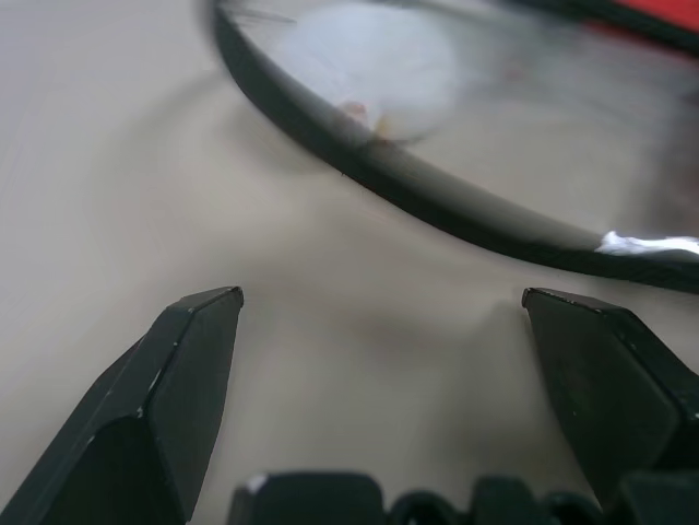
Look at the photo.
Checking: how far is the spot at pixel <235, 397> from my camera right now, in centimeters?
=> about 9.6 centimeters
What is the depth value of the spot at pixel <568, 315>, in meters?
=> about 0.082 meters
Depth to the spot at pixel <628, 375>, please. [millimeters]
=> about 64 millimeters
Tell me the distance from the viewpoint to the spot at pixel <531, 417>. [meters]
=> about 0.092 meters
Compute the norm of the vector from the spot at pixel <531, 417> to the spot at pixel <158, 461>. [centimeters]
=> about 7.4 centimeters
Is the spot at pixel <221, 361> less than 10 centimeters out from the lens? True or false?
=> true
